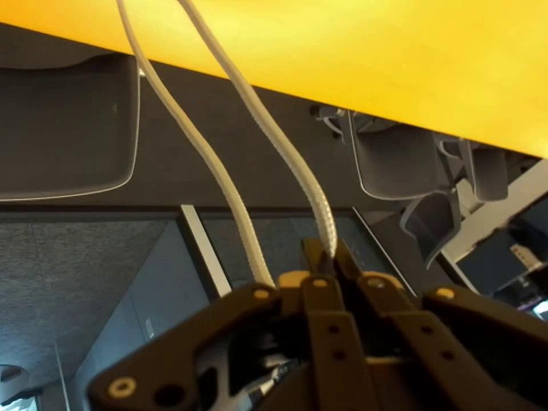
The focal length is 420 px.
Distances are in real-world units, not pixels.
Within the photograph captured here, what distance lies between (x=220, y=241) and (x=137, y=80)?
85.96 inches

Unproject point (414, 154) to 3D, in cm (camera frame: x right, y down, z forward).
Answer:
(47.0, -17.2, 144.0)

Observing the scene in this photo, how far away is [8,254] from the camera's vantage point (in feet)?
8.024

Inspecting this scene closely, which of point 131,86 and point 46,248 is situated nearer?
point 131,86

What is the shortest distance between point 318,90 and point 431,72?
338mm

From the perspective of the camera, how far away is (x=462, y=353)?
0.092 m

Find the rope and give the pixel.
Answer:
[281,141]

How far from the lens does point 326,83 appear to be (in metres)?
0.935

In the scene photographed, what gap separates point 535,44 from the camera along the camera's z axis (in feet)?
3.964

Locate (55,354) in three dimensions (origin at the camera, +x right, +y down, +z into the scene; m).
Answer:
(-2.001, 1.365, 3.717)

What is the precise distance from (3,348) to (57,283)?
0.964 metres

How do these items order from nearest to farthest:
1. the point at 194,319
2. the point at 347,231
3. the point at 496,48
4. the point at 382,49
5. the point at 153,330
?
1. the point at 194,319
2. the point at 382,49
3. the point at 496,48
4. the point at 153,330
5. the point at 347,231

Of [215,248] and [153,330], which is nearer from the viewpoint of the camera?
[215,248]

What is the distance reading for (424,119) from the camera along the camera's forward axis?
1.242 meters

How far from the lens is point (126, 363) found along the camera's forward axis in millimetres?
90

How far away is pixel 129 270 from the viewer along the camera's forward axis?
3162 millimetres

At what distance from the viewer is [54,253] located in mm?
2629

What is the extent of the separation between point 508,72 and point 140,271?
271.6 cm
